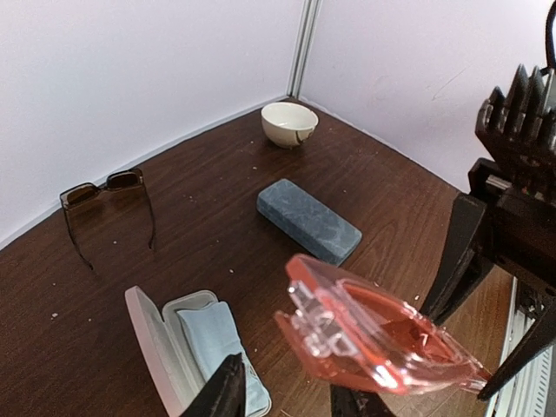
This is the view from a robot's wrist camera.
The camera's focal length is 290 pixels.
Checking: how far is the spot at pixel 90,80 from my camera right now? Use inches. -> 14.0 inches
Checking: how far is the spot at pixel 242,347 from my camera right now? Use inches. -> 11.6 inches
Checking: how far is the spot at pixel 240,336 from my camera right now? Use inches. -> 12.7 inches
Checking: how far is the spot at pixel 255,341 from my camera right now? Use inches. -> 12.7 inches
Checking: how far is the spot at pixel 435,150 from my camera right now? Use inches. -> 25.8 inches
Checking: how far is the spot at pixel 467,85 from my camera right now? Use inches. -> 20.6 inches
